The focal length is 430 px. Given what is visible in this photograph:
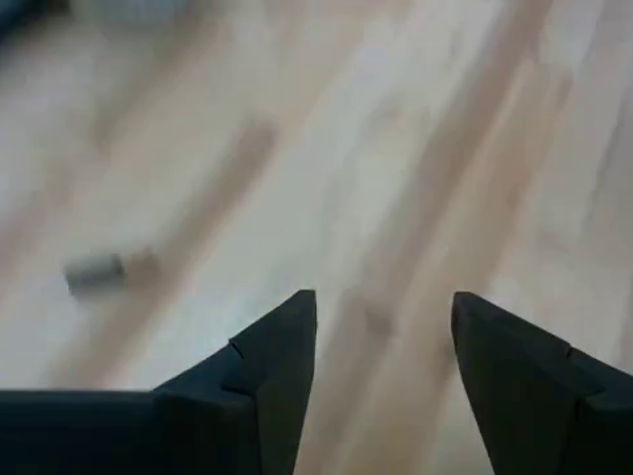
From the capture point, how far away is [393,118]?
327mm

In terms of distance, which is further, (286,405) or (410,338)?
(410,338)

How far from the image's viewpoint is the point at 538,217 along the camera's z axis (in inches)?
11.64

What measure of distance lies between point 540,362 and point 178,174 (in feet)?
0.92

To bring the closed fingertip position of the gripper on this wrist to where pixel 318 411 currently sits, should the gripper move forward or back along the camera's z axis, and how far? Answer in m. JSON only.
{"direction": "forward", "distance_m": 0.139}

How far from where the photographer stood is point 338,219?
0.965ft

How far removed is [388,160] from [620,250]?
177mm

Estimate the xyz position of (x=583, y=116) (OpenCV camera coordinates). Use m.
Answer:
(0.216, -0.098, 0.330)

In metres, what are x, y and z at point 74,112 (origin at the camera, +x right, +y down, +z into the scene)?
(-0.177, -0.092, 0.326)

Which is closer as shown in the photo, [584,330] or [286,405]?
[286,405]

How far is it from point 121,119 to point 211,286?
0.15 metres

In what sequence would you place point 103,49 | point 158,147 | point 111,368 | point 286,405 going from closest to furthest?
point 286,405
point 111,368
point 158,147
point 103,49

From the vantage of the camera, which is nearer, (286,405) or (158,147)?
(286,405)

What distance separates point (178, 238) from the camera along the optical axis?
11.35 inches

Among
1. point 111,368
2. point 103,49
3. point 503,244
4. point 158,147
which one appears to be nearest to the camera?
point 111,368

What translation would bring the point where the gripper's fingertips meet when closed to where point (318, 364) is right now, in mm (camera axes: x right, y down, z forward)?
(-16, 56, 149)

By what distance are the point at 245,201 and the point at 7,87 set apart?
0.670 feet

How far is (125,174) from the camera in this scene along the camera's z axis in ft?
1.00

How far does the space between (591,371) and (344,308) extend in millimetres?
211

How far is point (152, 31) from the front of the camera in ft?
1.18

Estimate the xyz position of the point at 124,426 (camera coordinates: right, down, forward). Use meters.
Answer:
(-0.016, 0.016, 0.037)

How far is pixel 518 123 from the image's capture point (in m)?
0.33

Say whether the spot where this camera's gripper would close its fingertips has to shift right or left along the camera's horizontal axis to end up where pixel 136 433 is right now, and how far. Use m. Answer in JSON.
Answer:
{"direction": "left", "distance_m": 0.033}

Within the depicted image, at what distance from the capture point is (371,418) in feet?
0.81

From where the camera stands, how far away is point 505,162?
0.31m

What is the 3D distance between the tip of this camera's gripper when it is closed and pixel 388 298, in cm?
16.8

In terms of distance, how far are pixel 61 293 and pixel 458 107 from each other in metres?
0.31
